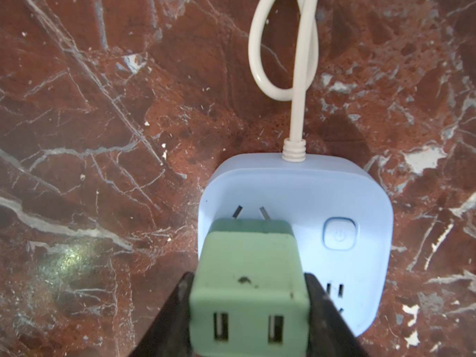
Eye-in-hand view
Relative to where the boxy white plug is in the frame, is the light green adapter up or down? Down.
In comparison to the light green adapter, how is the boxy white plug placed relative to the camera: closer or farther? Farther.
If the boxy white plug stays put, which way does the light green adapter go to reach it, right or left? Right.
